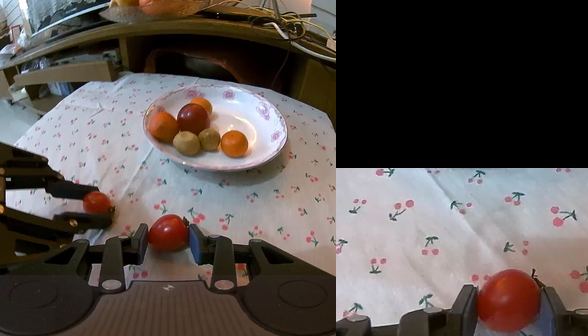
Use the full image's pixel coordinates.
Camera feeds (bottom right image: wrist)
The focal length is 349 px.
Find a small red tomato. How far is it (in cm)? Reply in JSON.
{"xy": [509, 299], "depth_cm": 14.0}
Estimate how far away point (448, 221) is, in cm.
20.7
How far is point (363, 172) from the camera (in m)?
0.240
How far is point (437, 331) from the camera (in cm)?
10.4
